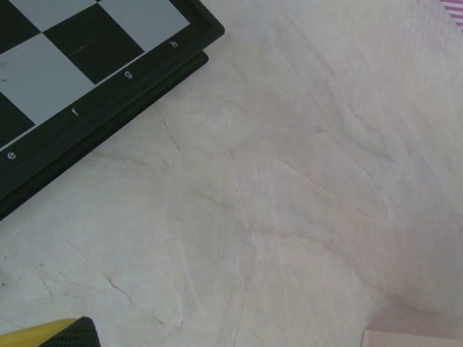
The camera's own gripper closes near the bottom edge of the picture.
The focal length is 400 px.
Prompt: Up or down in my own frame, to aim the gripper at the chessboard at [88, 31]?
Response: up

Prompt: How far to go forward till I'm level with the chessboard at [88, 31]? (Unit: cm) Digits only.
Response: 18.6

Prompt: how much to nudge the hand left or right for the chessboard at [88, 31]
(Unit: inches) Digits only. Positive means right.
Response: -4.8

